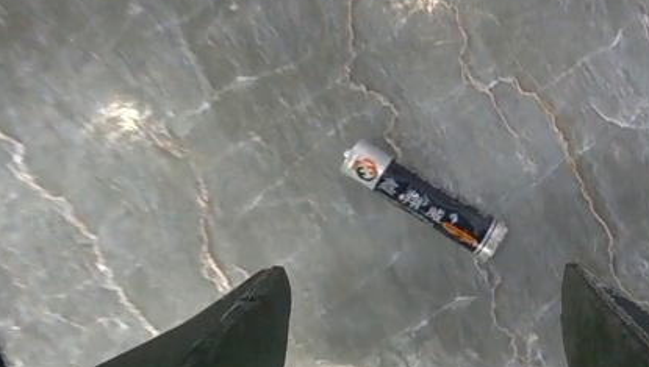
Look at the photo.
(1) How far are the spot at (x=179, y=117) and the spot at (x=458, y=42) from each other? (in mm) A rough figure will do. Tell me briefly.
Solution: 72 mm
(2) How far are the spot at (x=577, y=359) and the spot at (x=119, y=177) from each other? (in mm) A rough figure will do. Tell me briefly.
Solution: 121 mm
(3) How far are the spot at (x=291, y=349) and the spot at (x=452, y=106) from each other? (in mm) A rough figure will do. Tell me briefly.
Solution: 75 mm
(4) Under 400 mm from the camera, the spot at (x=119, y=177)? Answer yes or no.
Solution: yes
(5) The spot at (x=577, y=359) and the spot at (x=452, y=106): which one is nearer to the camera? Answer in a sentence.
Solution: The spot at (x=577, y=359) sits closer.
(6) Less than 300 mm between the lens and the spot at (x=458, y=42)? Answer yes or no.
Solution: yes
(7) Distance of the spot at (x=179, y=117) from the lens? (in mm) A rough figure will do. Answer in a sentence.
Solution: I'd say 178 mm.
